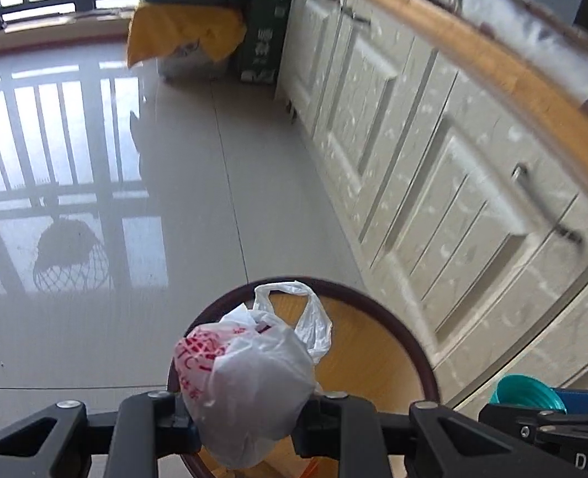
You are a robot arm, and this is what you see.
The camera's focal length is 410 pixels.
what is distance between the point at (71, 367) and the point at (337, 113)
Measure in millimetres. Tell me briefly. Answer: 684 millimeters or so.
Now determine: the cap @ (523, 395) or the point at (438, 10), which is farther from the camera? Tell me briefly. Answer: My answer is the point at (438, 10).
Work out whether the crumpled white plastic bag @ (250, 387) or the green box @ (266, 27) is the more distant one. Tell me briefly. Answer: The green box is further away.
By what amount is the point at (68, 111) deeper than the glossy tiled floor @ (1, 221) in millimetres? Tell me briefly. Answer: About 335 millimeters further away.
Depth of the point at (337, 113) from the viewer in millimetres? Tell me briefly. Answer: 823 millimeters from the camera.
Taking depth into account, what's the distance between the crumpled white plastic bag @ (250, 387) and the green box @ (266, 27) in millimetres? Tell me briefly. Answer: ~1280 millimeters
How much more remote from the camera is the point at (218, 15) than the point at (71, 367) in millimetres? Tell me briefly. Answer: It's 533 millimeters deeper.
